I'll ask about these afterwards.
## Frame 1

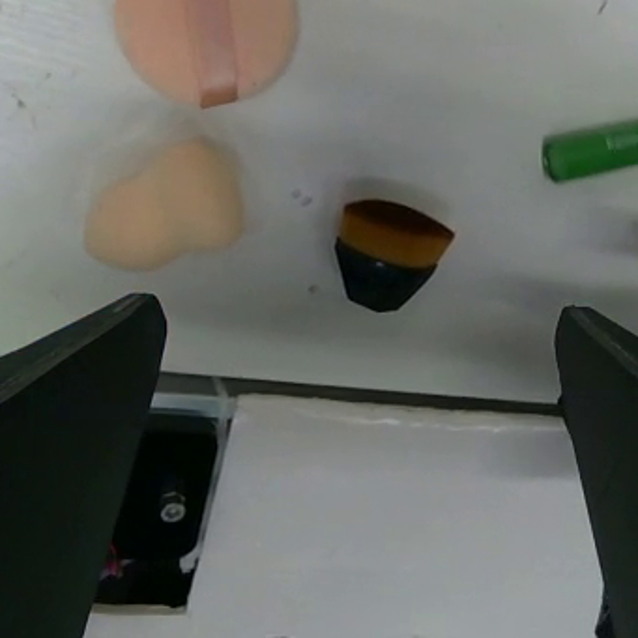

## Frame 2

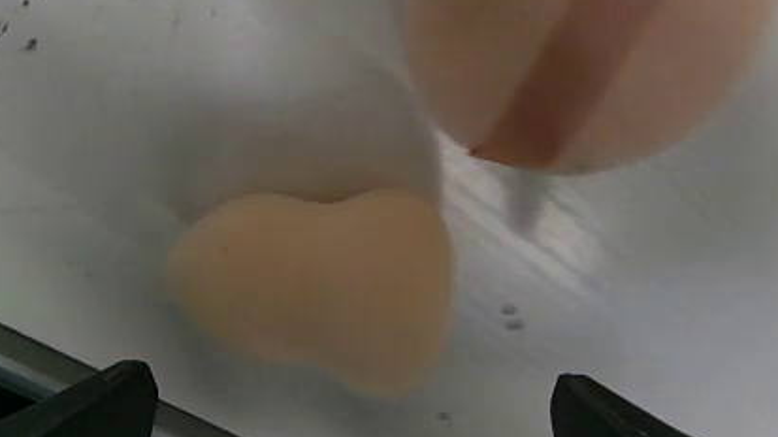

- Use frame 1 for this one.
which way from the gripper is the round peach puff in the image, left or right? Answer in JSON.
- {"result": "left"}
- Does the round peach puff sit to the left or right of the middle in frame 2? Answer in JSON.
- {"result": "right"}
